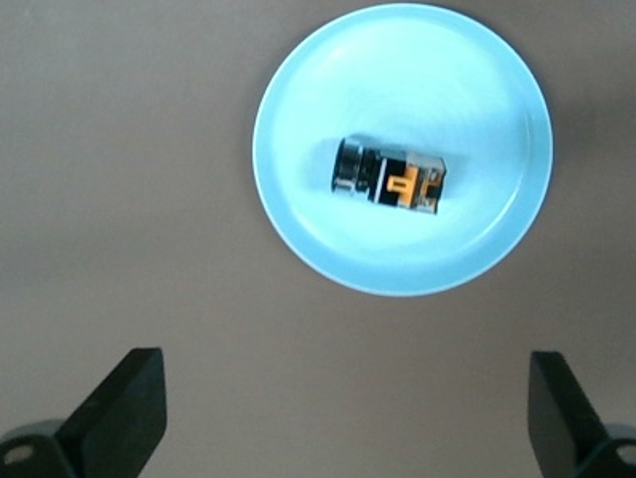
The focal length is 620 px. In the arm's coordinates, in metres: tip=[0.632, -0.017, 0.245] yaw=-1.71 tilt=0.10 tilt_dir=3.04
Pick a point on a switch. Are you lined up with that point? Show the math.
Switch: pixel (390, 181)
Going straight down, the gripper lands at: (366, 189)
Error right in the image ~ 0.015 m
Error up in the image ~ 0.004 m
Image right, in the arm's axes = (cos(yaw), sin(yaw)) = (cos(-1.71), sin(-1.71)) = (-0.139, -0.990)
Image up, in the arm's axes = (-sin(yaw), cos(yaw)) = (0.990, -0.139)
Move = error right * image right + error up * image up = 0.015 * (-0.139, -0.990) + 0.004 * (0.990, -0.139) = (0.002, -0.015) m
Goal = tip + move = (0.632, -0.017) + (0.002, -0.015) = (0.634, -0.032) m
Distance to move = sqrt(0.002**2 + (-0.015)**2) = 0.015 m
Lined up (within 0.02 m)? 0.015 < 0.02, so yes
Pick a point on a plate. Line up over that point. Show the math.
Plate: pixel (331, 74)
Going straight down, the gripper lands at: (366, 189)
Error right in the image ~ -0.021 m
Error up in the image ~ 0.067 m
Image right, in the arm's axes = (cos(yaw), sin(yaw)) = (cos(-1.71), sin(-1.71)) = (-0.139, -0.990)
Image up, in the arm's axes = (-sin(yaw), cos(yaw)) = (0.990, -0.139)
Move = error right * image right + error up * image up = -0.021 * (-0.139, -0.990) + 0.067 * (0.990, -0.139) = (0.069, 0.011) m
Goal = tip + move = (0.632, -0.017) + (0.069, 0.011) = (0.701, -0.006) m
Distance to move = sqrt(0.069**2 + 0.011**2) = 0.070 m
Lined up to begin with (within 0.02 m)? 0.070 >= 0.02, so no
